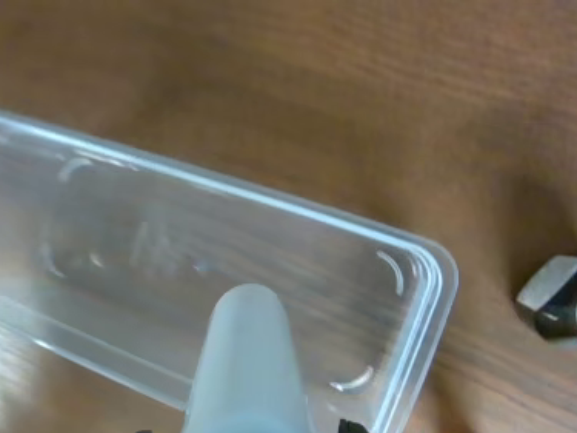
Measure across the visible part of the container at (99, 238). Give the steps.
Actual size ~ 18.5 cm
Edge pixels: (143, 393), (216, 174)
Apparent size = sqrt((216 - 143)**2 + (393 - 174)**2) = 231 px
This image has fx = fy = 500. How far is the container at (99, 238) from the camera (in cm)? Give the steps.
Depth = focal length * actual size / apparent size = 500 * 18.5 / 231 = 40.0 cm
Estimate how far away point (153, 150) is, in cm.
39.0
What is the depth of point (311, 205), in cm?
35.1
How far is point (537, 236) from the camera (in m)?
0.311
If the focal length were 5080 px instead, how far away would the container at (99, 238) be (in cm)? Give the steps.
Depth = focal length * actual size / apparent size = 5080 * 18.5 / 231 = 406.8 cm
